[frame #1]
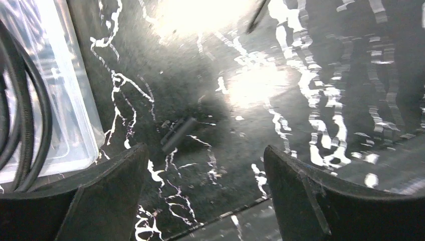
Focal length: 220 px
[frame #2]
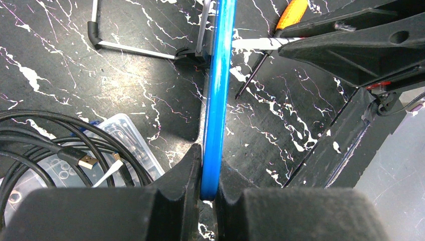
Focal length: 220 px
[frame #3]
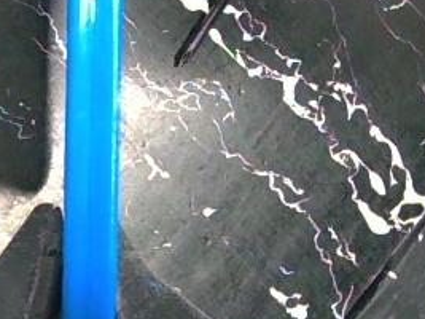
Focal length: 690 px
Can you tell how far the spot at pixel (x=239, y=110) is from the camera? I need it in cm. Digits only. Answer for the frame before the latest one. 31.7
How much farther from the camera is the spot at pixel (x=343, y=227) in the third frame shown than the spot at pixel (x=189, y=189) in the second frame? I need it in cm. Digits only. 29.3
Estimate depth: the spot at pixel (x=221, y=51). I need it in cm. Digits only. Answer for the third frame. 32.9
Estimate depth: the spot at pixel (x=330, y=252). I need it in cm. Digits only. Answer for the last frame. 36.6
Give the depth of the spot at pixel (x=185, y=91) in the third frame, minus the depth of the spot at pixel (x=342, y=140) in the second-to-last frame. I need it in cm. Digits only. -6.7
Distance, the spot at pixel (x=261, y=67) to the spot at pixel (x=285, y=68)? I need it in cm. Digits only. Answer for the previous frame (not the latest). 4.3
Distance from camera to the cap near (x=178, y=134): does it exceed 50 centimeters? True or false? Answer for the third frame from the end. False.
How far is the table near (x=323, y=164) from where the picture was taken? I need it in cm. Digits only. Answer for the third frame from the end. 23.3
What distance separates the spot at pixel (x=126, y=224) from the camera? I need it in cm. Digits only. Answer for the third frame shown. 30.9
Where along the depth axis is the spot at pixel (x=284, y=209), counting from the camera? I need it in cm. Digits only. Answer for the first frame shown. 11.1
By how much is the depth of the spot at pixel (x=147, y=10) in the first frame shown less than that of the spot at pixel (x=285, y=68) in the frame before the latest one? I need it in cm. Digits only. 17.0
